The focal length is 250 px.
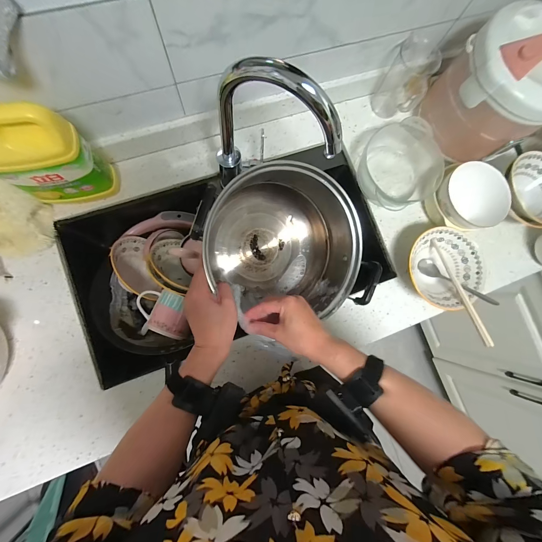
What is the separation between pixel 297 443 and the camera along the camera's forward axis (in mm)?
290

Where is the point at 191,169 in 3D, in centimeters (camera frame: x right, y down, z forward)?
(-18.2, -23.2, 58.1)

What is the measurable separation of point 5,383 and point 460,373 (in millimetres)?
1558

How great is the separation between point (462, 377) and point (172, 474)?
52.75 inches

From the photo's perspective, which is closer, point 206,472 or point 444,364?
point 206,472

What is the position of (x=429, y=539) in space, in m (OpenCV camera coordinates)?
(0.112, 0.189, 0.180)

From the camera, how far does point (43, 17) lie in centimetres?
30.3

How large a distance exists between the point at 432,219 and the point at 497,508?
56.0 centimetres

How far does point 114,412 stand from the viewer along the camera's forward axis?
505 millimetres

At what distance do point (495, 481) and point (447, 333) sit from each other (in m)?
1.126

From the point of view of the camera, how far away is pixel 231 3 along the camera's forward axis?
35.8cm

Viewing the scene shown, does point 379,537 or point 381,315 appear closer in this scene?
point 379,537

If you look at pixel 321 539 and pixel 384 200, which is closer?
pixel 321 539

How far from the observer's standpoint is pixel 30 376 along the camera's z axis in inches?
19.57

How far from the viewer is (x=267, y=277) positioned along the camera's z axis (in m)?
0.582

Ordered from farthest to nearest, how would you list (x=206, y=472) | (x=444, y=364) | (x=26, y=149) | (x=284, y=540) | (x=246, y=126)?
(x=444, y=364) > (x=246, y=126) > (x=26, y=149) > (x=206, y=472) > (x=284, y=540)

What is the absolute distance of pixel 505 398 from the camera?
3.202 feet

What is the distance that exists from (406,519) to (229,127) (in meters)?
0.498

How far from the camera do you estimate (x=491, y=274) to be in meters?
0.643

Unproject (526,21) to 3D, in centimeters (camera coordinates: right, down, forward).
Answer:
(46.6, -45.4, 46.3)

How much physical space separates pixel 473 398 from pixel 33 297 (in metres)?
1.599

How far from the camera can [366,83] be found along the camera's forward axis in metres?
0.621

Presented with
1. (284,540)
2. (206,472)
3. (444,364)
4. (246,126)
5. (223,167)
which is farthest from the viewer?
(444,364)
